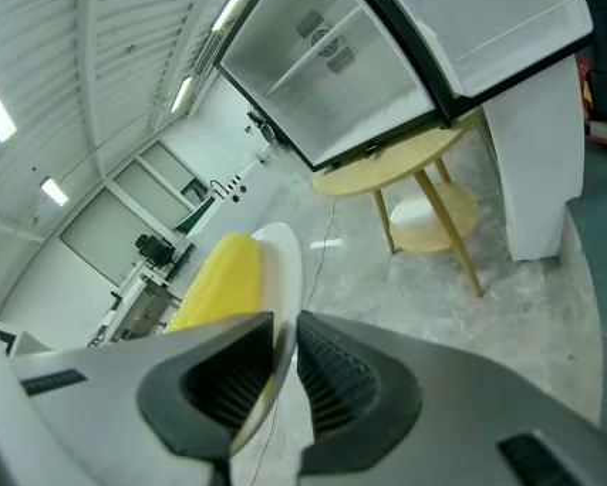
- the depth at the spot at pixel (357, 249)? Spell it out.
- One hundred forty-one centimetres.
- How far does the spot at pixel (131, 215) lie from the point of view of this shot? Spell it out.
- Four hundred twelve centimetres.
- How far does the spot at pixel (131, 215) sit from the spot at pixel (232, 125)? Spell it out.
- Three hundred twenty-three centimetres.
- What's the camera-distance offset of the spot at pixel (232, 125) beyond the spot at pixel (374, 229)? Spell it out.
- Three hundred seven centimetres.
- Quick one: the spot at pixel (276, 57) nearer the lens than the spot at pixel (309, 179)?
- Yes.
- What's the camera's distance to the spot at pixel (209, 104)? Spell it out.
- Four hundred thirty-one centimetres.
